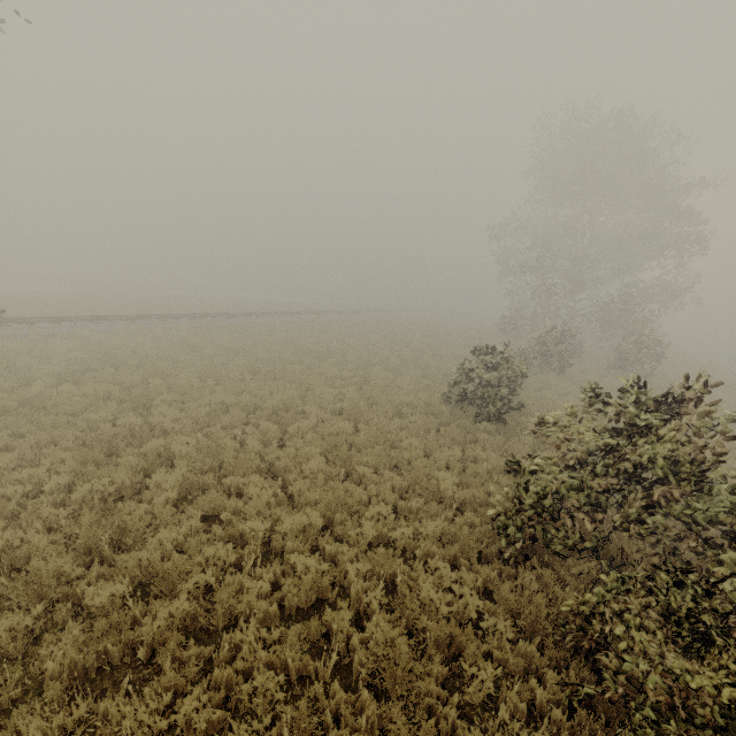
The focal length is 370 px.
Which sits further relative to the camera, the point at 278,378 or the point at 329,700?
the point at 278,378

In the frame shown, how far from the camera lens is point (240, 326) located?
100ft

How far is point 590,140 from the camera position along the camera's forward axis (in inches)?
1051

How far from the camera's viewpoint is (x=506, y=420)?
1302 centimetres

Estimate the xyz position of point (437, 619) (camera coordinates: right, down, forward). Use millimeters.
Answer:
(1024, 3697, 5414)

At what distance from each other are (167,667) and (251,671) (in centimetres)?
96

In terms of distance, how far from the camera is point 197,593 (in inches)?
208

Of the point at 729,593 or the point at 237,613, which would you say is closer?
the point at 729,593

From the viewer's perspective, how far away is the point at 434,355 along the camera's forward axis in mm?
23516

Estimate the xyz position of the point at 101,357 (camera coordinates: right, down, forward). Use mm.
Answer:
(-11225, -461, 15516)

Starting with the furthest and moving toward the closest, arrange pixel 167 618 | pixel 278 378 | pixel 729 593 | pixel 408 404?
pixel 278 378 → pixel 408 404 → pixel 167 618 → pixel 729 593

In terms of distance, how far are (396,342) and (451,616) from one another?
23.7 meters

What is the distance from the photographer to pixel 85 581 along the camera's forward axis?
5328 mm

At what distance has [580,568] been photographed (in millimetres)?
6129

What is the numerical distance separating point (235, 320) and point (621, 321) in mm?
30808

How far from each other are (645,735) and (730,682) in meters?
0.87

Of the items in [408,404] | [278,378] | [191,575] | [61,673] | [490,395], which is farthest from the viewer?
[278,378]

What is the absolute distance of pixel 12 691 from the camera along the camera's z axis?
13.6ft

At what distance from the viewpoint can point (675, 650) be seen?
3.72 meters

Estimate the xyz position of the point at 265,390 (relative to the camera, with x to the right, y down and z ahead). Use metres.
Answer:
(-4.09, 0.89, 14.64)
